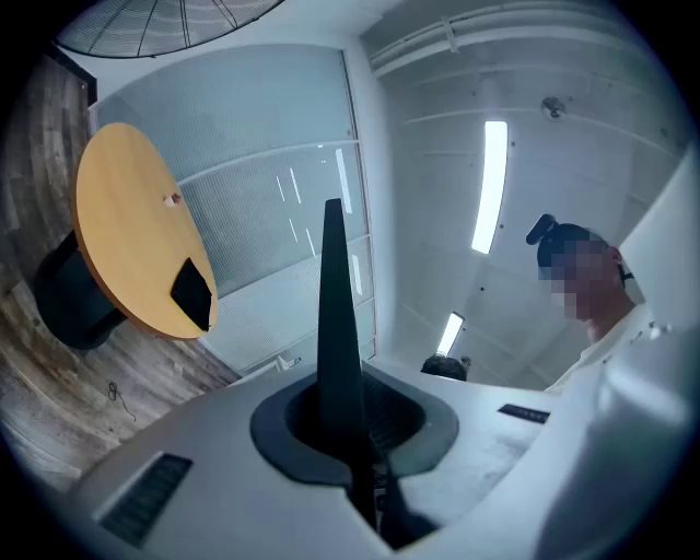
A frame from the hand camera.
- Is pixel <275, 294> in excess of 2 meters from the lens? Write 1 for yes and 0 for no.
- 0
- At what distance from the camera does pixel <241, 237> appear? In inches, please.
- 35.7 inches
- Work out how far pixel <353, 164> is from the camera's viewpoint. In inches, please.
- 42.2 inches
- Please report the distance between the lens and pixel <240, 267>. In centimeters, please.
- 96.6 centimeters
